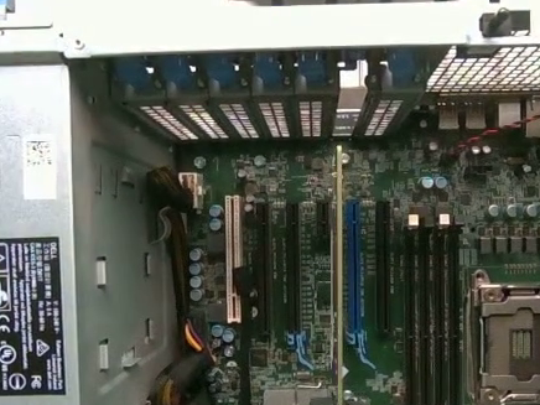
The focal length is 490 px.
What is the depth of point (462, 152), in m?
0.334
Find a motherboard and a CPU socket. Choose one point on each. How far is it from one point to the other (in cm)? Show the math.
Motherboard: at (491, 255), depth ≈ 33.7 cm
CPU socket: at (522, 349), depth ≈ 33.6 cm
Offset in the image plane ≈ 6.9 cm
Depth offset = 33.7 - 33.6 = 0.1 cm
Distance = √(offset in the image plane² + depth offset²) = √(6.9² + 0.1²) = 6.9 cm
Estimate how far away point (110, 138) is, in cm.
23.1
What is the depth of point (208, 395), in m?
0.340
